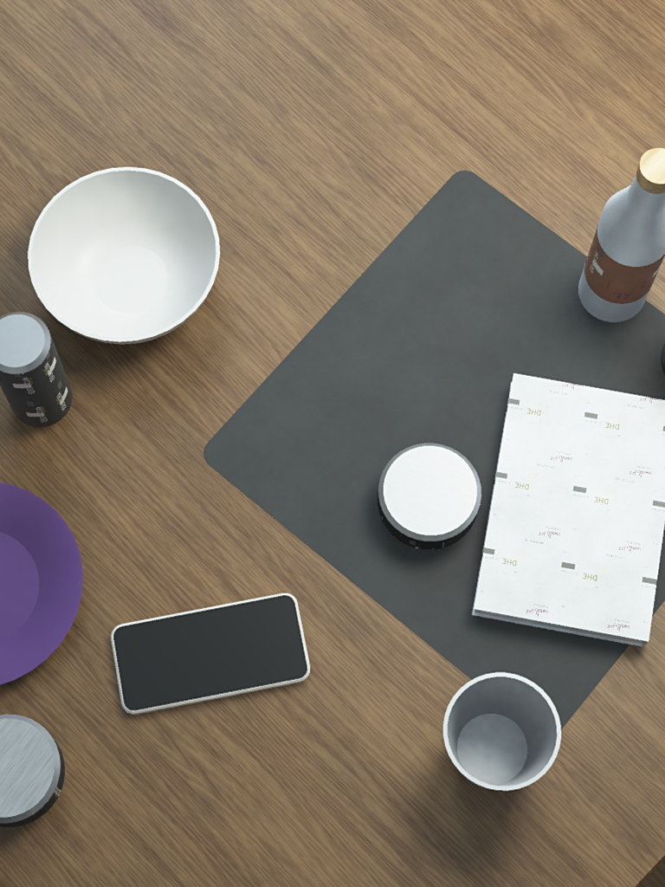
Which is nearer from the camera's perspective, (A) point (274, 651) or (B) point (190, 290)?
(A) point (274, 651)

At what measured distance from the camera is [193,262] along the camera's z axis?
5.037 ft

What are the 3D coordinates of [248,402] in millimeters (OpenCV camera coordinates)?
(-72, -35, 1510)

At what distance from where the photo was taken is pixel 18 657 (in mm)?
1423

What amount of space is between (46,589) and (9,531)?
6.0 centimetres

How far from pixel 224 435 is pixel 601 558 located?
334 millimetres

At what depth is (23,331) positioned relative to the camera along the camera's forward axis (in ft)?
4.547

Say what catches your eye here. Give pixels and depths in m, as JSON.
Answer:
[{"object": "bowl", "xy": [124, 255], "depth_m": 1.551}, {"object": "cup", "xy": [501, 731], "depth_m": 1.415}]

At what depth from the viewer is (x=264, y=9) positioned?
64.47 inches

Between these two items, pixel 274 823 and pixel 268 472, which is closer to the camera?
pixel 274 823

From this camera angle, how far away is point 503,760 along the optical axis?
1.407 m

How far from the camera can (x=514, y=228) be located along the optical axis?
1564mm

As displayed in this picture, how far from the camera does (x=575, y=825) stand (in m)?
1.395

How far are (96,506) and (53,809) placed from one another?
0.253 meters

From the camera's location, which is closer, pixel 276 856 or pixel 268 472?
pixel 276 856

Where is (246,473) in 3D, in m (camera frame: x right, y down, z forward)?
(-0.073, 0.025, 1.489)

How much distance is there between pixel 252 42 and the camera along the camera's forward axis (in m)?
1.626

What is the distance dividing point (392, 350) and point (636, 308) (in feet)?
0.703
